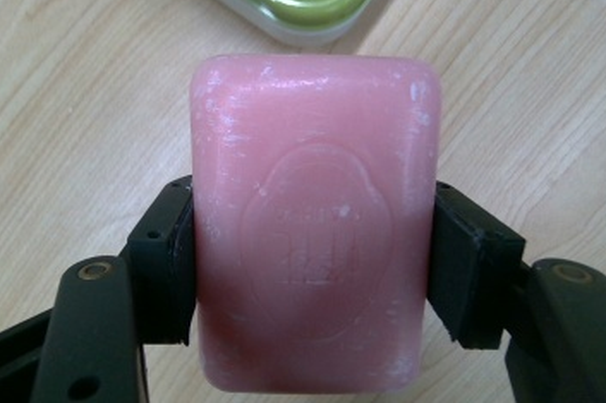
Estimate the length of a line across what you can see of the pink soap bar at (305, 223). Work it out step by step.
Real span ≈ 4.8 cm
Edges: (196, 223), (430, 223)
Apparent span = 430 - 196 = 234 px
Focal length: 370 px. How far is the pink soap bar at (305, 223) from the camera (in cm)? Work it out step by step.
Distance = focal length × real span / apparent span = 370 × 4.8 / 234 = 7.6 cm
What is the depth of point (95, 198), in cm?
16.3
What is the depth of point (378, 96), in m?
0.070
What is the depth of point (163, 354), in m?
0.170
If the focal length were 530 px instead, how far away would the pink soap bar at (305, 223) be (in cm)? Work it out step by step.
Distance = focal length × real span / apparent span = 530 × 4.8 / 234 = 10.9 cm
